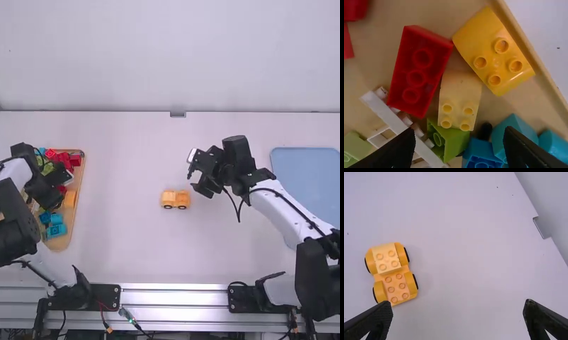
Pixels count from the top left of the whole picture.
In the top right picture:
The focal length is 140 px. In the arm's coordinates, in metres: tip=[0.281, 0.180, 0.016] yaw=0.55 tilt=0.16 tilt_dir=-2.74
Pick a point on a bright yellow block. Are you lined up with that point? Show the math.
Bright yellow block: pixel (487, 38)
Spot straight below the gripper: (463, 115)
Error right in the picture ≈ 0.016 m
Error up in the picture ≈ 0.062 m
Picture right, in the arm's axes = (cos(yaw), sin(yaw)) = (cos(0.55), sin(0.55)) = (0.853, 0.523)
Picture up, in the arm's axes = (-sin(yaw), cos(yaw)) = (-0.523, 0.853)
Move = error right × picture right + error up × picture up = 0.016 × (0.853, 0.523) + 0.062 × (-0.523, 0.853) = (-0.019, 0.061) m
Target = tip + move = (0.281, 0.180) + (-0.019, 0.061) = (0.262, 0.241) m
Length of the move = √((-0.019)² + 0.061²) = 0.064 m
Lined up (within 0.02 m)? 0.064 ≥ 0.02, so no
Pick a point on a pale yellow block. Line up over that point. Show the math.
Pale yellow block: pixel (459, 87)
Spot straight below the gripper: (463, 115)
Error right in the picture ≈ -0.003 m
Error up in the picture ≈ 0.024 m
Picture right, in the arm's axes = (cos(yaw), sin(yaw)) = (cos(0.55), sin(0.55)) = (0.853, 0.523)
Picture up, in the arm's axes = (-sin(yaw), cos(yaw)) = (-0.523, 0.853)
Move = error right × picture right + error up × picture up = -0.003 × (0.853, 0.523) + 0.024 × (-0.523, 0.853) = (-0.015, 0.019) m
Target = tip + move = (0.281, 0.180) + (-0.015, 0.019) = (0.266, 0.199) m
Length of the move = √((-0.015)² + 0.019²) = 0.024 m
Lined up before moving (within 0.02 m)? 0.024 ≥ 0.02, so no
